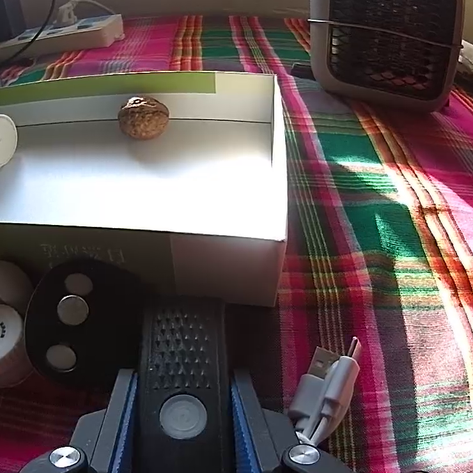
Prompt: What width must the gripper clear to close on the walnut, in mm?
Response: The true width of the walnut is 30 mm.

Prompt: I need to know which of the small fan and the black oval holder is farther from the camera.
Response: Looking at the small fan and the black oval holder, the one further back is the small fan.

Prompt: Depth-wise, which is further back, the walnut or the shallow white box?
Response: Comparing how far the walnut and the shallow white box are from the camera, the farther is the walnut.

